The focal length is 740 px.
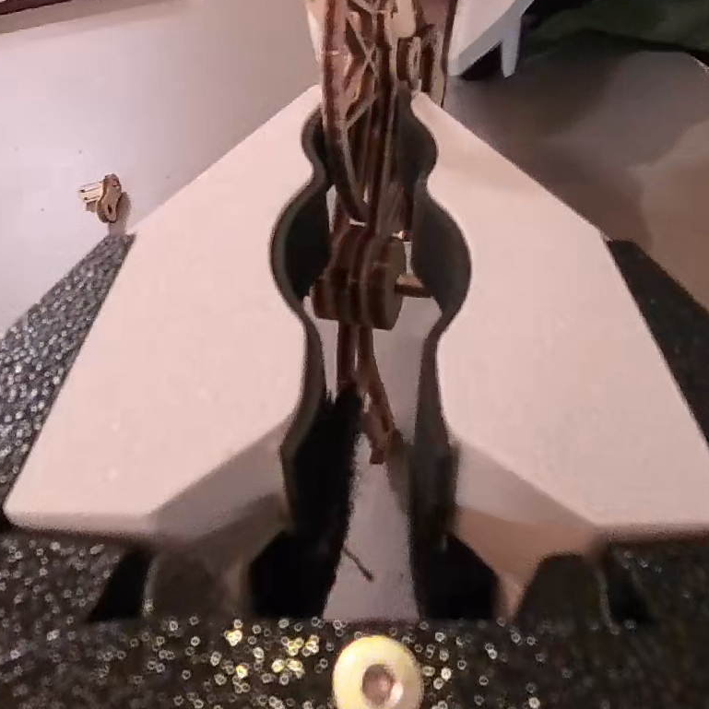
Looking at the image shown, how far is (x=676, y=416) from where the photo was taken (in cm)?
7.6

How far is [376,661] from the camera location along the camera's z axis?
59 millimetres

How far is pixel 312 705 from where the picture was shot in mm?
56

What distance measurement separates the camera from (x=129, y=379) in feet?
0.260

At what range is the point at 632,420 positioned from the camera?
7.5 centimetres

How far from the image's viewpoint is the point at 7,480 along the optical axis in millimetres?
72

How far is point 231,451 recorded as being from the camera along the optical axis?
7.4 cm

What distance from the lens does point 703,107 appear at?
25.1cm

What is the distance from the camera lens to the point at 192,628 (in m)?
0.060
